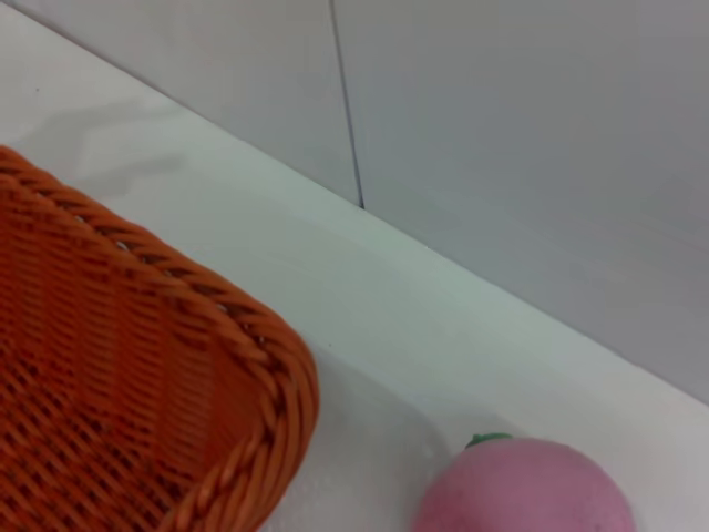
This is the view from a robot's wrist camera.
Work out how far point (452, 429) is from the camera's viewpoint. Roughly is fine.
253 millimetres, roughly.

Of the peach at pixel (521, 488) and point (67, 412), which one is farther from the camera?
Point (67, 412) is deeper.

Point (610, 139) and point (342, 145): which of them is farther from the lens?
I think point (342, 145).

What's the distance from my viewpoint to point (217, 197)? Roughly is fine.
I'd estimate 352 millimetres.

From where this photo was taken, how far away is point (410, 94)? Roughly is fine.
That's 256 millimetres.

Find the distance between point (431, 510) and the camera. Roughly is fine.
Maybe 207 millimetres.

